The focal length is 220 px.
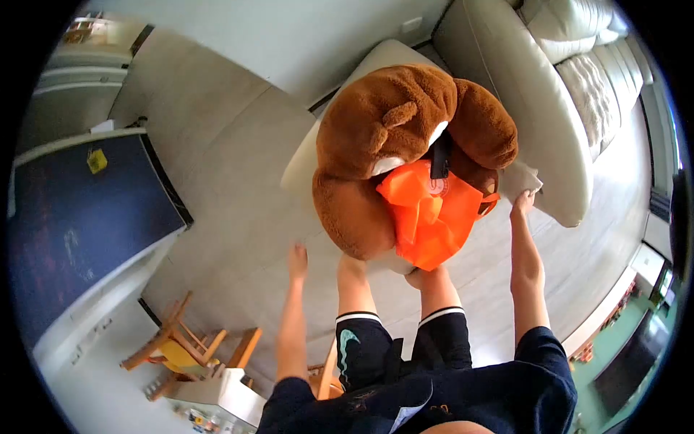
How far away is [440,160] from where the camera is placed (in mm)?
583

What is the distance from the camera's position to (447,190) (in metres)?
0.611

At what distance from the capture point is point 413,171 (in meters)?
0.511

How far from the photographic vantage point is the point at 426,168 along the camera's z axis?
0.555m

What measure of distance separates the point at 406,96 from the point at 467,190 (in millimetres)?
365

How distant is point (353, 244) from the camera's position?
0.537 m

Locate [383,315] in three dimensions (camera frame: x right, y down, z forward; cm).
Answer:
(22.9, 57.4, 131.6)

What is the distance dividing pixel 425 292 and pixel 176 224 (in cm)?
160.9

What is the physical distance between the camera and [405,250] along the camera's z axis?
652 millimetres

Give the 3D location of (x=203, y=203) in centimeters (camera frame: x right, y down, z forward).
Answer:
(-94.8, -14.1, 123.7)

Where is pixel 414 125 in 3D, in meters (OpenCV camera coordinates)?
(0.122, -0.181, 0.363)

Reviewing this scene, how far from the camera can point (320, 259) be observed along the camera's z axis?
1.307 meters

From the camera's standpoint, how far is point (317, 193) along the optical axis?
515 mm

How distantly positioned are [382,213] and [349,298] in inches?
11.09

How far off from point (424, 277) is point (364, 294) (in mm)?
211

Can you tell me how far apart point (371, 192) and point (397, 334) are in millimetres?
1265

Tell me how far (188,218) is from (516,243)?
5.619 feet

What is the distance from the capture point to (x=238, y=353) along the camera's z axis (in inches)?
52.51
